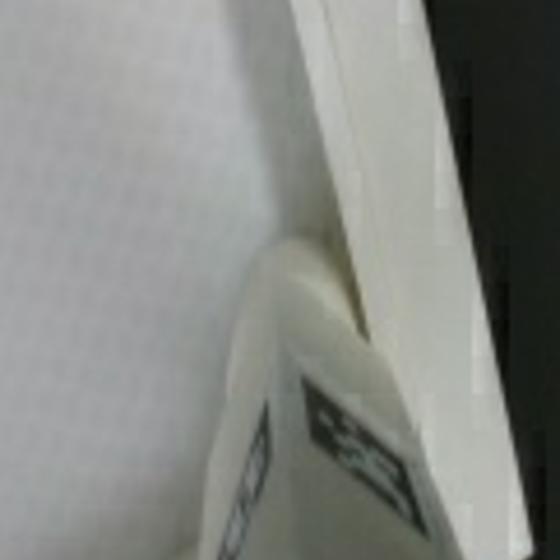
(1) From this vantage point, how far off is the upright leg located at (354, 497) (cm)?
Solution: 9.6 centimeters.
(2) Say the depth of point (150, 502). (in cm)
Solution: 20.4 centimeters.
(3) Please compute the straight-line distance between point (131, 326) and point (414, 6). (in cm)
Solution: 8.8 centimeters.
(4) Give me the depth of point (131, 326). (in cm)
Solution: 19.8 centimeters.
(5) What distance is point (414, 6) from the camera at (cm)?
Solution: 16.2 centimeters.
